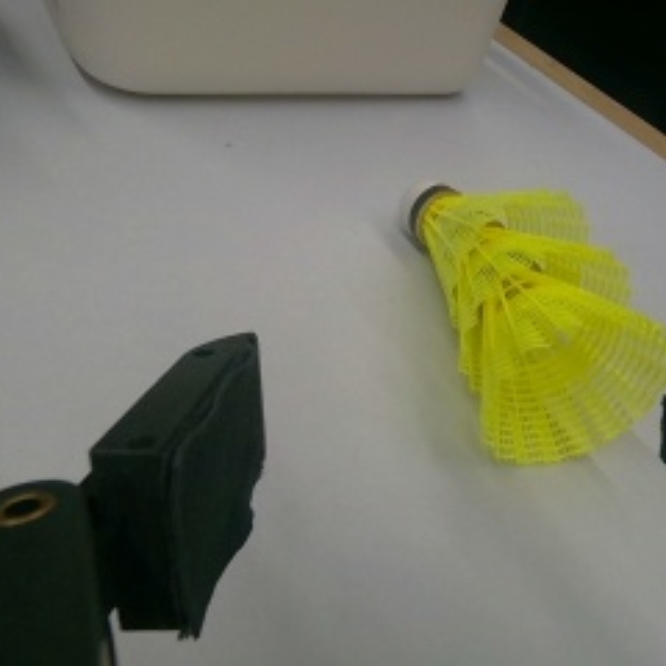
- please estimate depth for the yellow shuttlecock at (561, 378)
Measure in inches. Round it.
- Close to 8 in.
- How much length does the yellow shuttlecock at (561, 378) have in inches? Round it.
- Best guess, 4 in.
